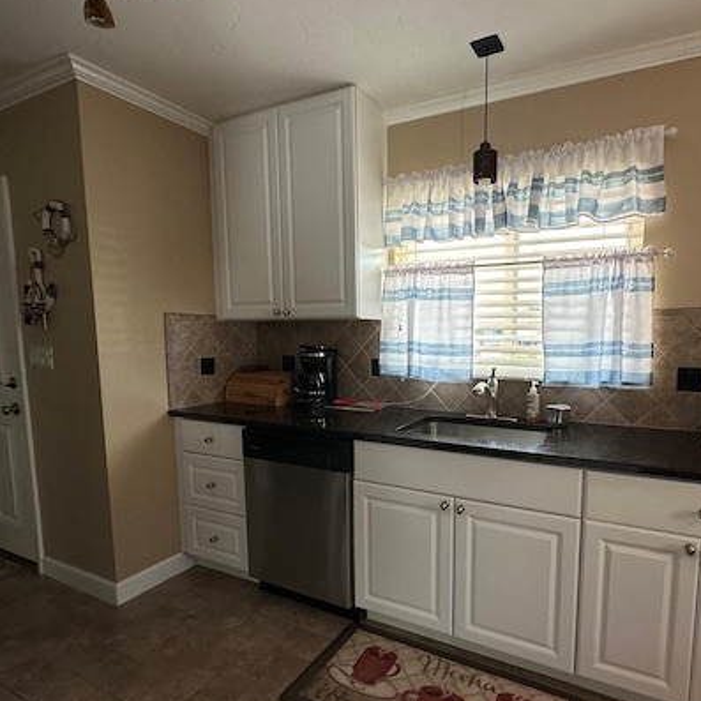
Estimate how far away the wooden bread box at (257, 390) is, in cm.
259.2
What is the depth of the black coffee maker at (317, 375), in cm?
246.9
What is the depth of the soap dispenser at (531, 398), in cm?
209.4
